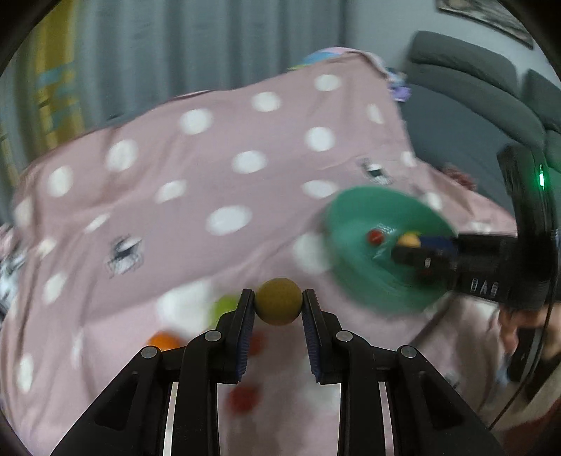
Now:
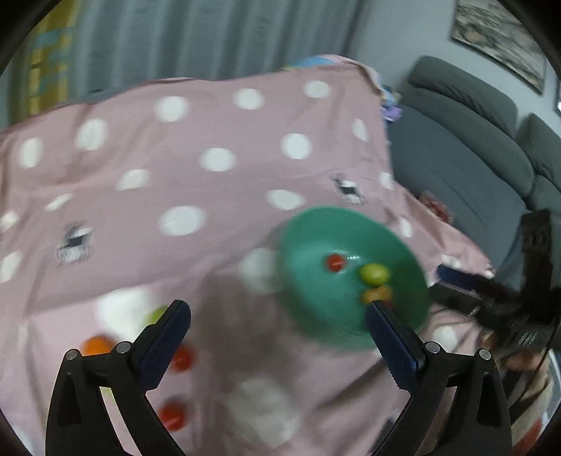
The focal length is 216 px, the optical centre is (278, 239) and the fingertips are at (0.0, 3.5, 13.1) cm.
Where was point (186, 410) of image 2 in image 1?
[257, 392]
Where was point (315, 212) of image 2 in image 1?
[350, 194]
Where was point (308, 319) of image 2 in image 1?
[363, 286]
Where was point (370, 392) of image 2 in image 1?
[427, 348]
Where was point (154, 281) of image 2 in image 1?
[212, 276]
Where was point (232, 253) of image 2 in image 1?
[282, 241]
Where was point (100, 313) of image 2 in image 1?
[162, 312]
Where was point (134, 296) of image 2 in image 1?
[195, 291]
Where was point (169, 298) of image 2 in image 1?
[230, 288]
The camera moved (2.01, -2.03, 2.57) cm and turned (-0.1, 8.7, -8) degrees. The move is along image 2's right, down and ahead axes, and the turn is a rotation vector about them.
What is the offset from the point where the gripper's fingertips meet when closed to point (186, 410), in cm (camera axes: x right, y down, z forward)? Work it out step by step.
Match in image 1: (257, 392)
Lens distortion: too large to triangulate
Estimated depth ~ 14.5 cm
Right of the camera ~ -8.9 cm
Down from the camera ~ 16.5 cm
Offset = (right, down, depth) - fingertips = (-8.9, 16.5, 14.5) - (0.0, 3.5, 13.1) = (-8.9, 13.0, 1.4) cm
Between the fingers? no
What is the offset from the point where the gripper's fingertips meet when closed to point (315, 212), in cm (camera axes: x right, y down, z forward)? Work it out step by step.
Match in image 1: (350, 194)
Lens distortion: too large to triangulate
Estimated depth ~ 29.2 cm
Right of the camera = (x - centre x) * depth / focal length = (315 - 278) * 29.2 / 216 = 5.0 cm
Down from the camera = (y - centre y) * depth / focal length = (212 - 239) * 29.2 / 216 = -3.6 cm
Offset = (right, down, depth) - fingertips = (5.0, -3.6, 29.2) - (0.0, 3.5, 13.1) = (5.0, -7.1, 16.1) cm
Between the fingers? no
